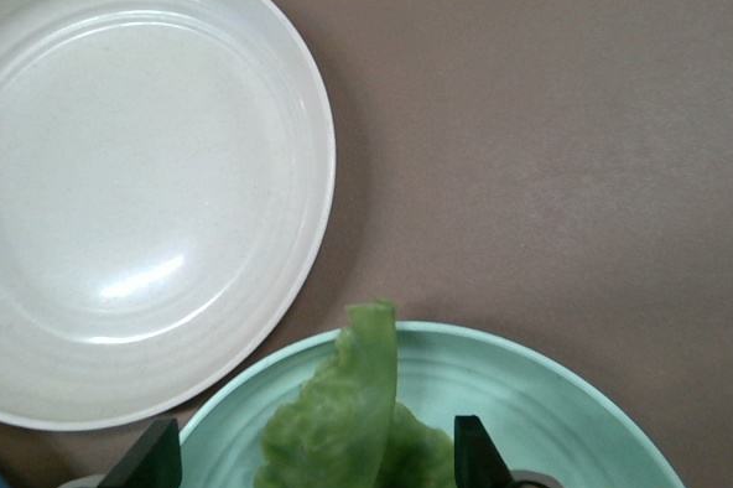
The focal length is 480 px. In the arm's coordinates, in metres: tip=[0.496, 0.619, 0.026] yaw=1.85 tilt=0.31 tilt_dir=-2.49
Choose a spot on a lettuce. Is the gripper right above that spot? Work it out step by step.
Lettuce: at (347, 458)
Going straight down, the gripper lands at: (318, 424)
Error right in the image ≈ 0.011 m
Error up in the image ≈ -0.010 m
Image right, in the arm's axes = (cos(yaw), sin(yaw)) = (cos(1.85), sin(1.85)) = (-0.276, 0.961)
Image up, in the arm's axes = (-sin(yaw), cos(yaw)) = (-0.961, -0.276)
Move = error right * image right + error up * image up = 0.011 * (-0.276, 0.961) + (-0.010) * (-0.961, -0.276) = (0.007, 0.013) m
Target = tip + move = (0.496, 0.619) + (0.007, 0.013) = (0.503, 0.632) m
Length of the move = sqrt(0.007^2 + 0.013^2) = 0.015 m
Lined up (within 0.02 m)? 0.015 < 0.02, so yes
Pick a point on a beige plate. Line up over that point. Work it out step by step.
Beige plate: at (124, 186)
Going straight down, the gripper lands at: (318, 424)
Error right in the image ≈ -0.089 m
Error up in the image ≈ 0.095 m
Image right, in the arm's axes = (cos(yaw), sin(yaw)) = (cos(1.85), sin(1.85)) = (-0.276, 0.961)
Image up, in the arm's axes = (-sin(yaw), cos(yaw)) = (-0.961, -0.276)
Move = error right * image right + error up * image up = -0.089 * (-0.276, 0.961) + 0.095 * (-0.961, -0.276) = (-0.067, -0.112) m
Target = tip + move = (0.496, 0.619) + (-0.067, -0.112) = (0.429, 0.507) m
Length of the move = sqrt((-0.067)^2 + (-0.112)^2) = 0.131 m
Lined up to begin with (within 0.02 m)? 0.131 >= 0.02, so no
